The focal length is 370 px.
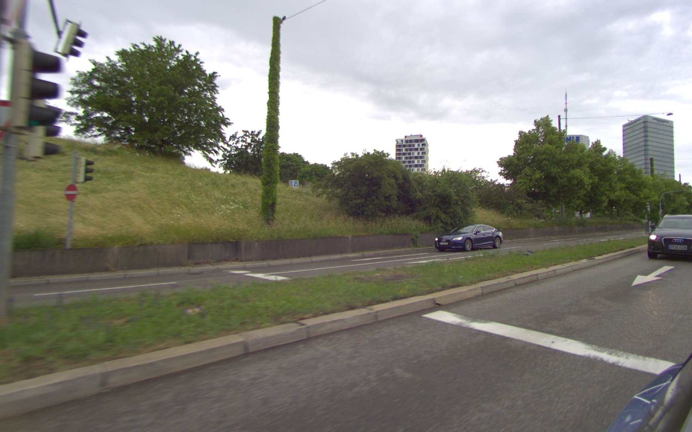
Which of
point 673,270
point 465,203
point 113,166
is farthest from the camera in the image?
point 465,203

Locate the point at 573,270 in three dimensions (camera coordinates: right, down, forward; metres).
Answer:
(6.14, 1.41, 10.17)

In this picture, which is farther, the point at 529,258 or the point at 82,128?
the point at 82,128

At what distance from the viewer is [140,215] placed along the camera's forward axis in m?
15.9

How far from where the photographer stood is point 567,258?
37.7 feet

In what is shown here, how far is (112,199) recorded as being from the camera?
57.3 feet

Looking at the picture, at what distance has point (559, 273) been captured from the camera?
9.62m

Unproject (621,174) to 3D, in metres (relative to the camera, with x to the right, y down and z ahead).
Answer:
(36.16, -5.31, 49.32)

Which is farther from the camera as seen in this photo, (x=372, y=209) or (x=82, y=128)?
(x=82, y=128)

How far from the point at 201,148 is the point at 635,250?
27.9 m

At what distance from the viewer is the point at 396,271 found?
30.1 feet

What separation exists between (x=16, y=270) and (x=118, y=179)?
9642 millimetres

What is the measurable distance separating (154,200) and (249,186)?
6685mm

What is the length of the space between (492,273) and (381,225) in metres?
13.2

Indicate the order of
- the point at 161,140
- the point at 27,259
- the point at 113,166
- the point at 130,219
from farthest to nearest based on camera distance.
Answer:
the point at 161,140, the point at 113,166, the point at 130,219, the point at 27,259

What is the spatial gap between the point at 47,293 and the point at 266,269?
6009 mm

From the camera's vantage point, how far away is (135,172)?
2209 cm

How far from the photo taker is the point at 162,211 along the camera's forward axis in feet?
54.5

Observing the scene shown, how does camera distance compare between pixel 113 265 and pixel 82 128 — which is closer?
pixel 113 265

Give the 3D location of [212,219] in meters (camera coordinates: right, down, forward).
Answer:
(-5.86, 0.15, 16.47)

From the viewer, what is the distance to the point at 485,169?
4060 cm

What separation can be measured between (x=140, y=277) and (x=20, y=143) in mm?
18039

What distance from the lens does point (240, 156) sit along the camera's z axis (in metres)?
52.9
